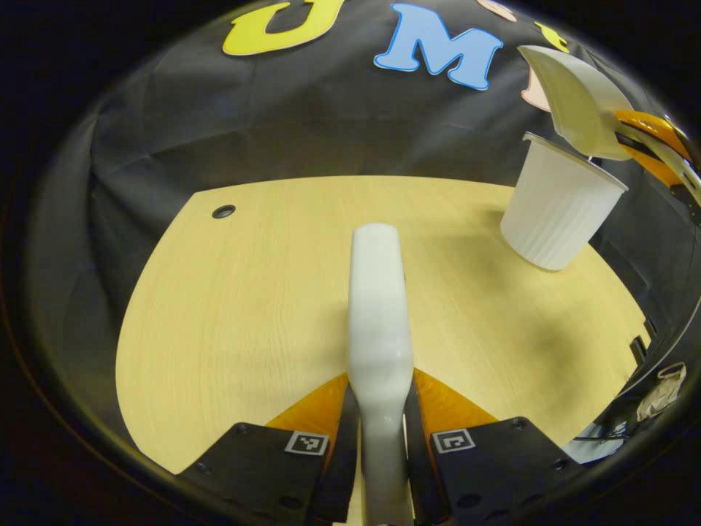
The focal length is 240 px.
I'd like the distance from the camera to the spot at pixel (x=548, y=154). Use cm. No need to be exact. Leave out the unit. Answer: 23
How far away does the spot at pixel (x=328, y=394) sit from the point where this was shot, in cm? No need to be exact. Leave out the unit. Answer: 11
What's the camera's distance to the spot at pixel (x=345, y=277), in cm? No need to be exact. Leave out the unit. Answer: 33
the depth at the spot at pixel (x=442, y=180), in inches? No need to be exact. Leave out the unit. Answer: 25
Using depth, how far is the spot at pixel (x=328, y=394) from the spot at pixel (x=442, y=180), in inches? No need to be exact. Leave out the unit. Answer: 27
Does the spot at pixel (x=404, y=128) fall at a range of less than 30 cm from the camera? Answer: nope
